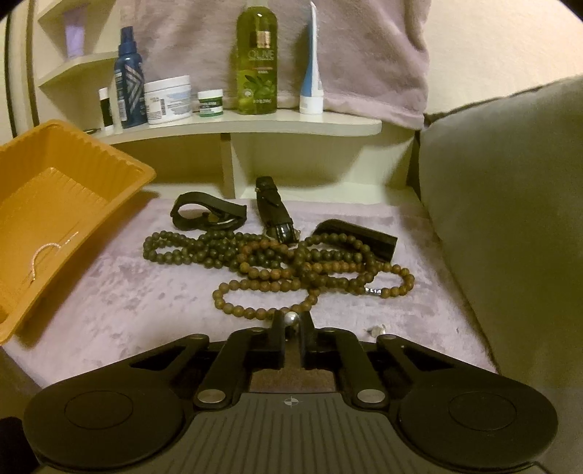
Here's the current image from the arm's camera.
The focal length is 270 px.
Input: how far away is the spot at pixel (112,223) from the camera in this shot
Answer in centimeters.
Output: About 28.1 centimeters.
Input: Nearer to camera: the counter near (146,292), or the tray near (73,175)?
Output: That's the counter.
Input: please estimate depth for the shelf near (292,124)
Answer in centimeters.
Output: Somewhere near 25.8 centimeters.
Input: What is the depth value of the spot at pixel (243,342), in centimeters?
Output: 8.3 centimeters or so.
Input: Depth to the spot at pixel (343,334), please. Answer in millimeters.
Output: Depth: 92 millimeters.
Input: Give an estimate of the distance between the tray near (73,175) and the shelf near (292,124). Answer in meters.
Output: Best guess: 0.313 meters.
